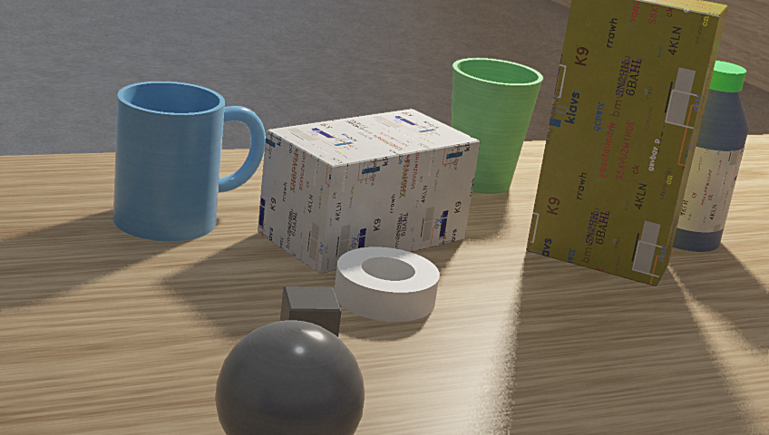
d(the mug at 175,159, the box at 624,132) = 0.28 metres.
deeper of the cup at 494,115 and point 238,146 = Point 238,146.
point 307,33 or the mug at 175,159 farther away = Point 307,33.
